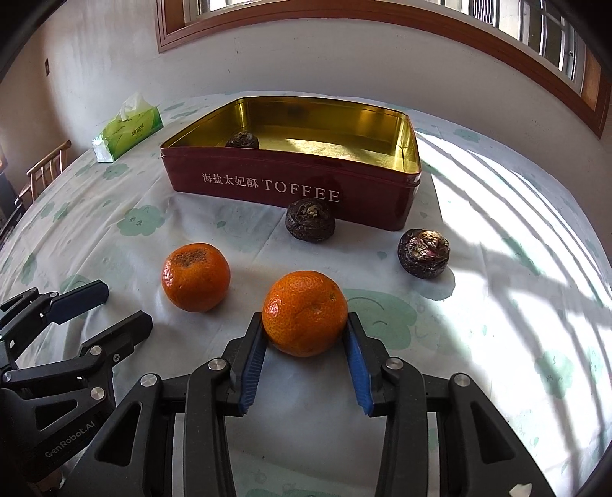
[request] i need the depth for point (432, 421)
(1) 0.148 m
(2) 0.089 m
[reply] 2
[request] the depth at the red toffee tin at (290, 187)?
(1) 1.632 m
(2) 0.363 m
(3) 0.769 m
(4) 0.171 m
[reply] 4
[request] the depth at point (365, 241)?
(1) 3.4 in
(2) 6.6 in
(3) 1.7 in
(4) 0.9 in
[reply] 2
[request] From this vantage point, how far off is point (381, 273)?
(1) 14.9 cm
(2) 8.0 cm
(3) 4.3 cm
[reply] 1
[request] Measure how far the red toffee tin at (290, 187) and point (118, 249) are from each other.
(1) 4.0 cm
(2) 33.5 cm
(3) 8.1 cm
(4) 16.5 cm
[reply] 4
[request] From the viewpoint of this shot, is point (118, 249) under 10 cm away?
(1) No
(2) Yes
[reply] 1
